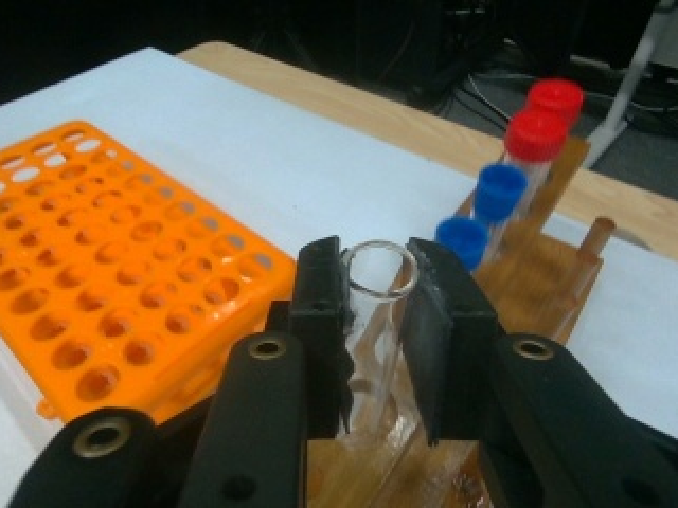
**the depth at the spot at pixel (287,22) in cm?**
The camera is 147.0 cm from the spot at pixel (287,22).

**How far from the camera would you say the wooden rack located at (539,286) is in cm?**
That's 26.5 cm.

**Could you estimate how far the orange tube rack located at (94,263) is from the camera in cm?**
23.8 cm or so.

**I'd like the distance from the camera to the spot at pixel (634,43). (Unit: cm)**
172.9 cm.

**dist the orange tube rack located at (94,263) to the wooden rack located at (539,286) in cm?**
Looks like 24.5 cm.

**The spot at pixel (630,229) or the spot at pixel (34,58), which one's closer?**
The spot at pixel (630,229) is closer.

